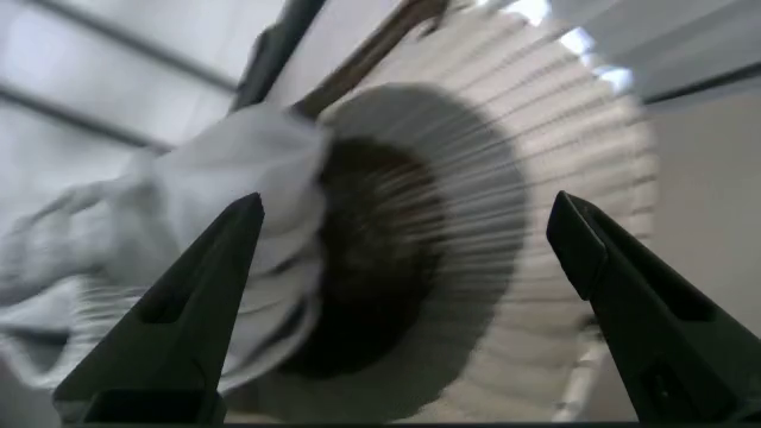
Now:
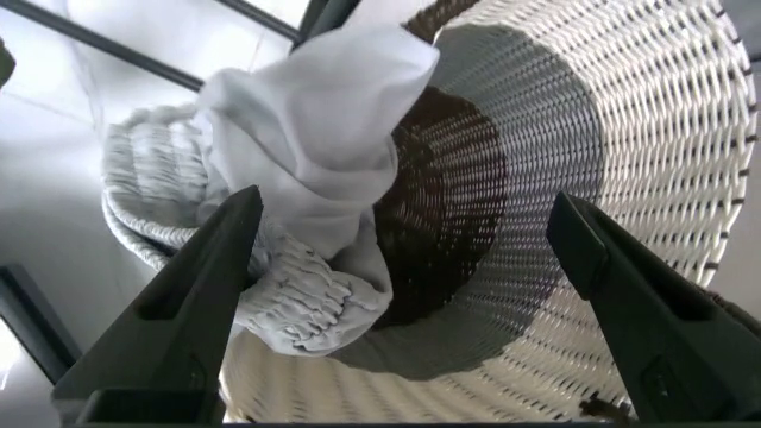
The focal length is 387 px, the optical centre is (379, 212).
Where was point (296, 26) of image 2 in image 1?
[235, 85]
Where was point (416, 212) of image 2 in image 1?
[367, 254]
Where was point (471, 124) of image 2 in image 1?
[410, 169]
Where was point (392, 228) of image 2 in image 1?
[342, 273]
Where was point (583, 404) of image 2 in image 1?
out of view
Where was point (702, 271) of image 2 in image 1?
hidden
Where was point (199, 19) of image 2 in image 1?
[139, 78]
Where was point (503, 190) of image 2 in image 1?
[447, 230]
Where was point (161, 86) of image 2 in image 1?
[99, 144]
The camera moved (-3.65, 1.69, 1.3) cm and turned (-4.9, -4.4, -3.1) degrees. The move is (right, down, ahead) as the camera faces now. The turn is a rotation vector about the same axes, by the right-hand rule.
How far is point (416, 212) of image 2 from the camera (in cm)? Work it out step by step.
Same point in image 1: (367, 254)
Lens distortion: small
Without the rotation = (367, 254) rotated by (4.9, 4.4, 3.1) degrees = (395, 221)
Parallax in x = 395 − 416 = -21 px
Pixels from centre = 395 − 379 = 16 px
Depth = (focal length × move right − pixels from centre × move ahead) / parallax = (387 × (-3.65) − 16 × 1.3) / (-21) = (-1412.55 − 20.8) / (-21) = -1433.35 / (-21) = 68.3 cm
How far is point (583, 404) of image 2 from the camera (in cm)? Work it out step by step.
Same point in image 1: out of view, so can't triangulate
Depth by eye ≈ 28.4 cm
